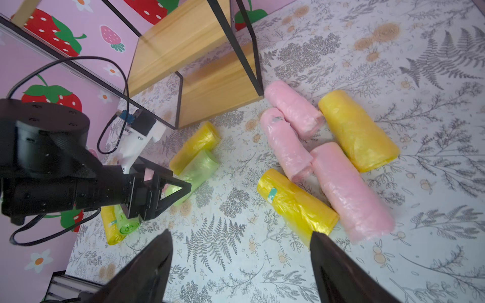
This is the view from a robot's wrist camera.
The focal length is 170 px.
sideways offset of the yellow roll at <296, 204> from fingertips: 9.0 cm right.
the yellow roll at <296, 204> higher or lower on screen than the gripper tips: Higher.
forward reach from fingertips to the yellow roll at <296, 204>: 14.3 cm.
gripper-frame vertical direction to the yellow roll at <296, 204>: Down.
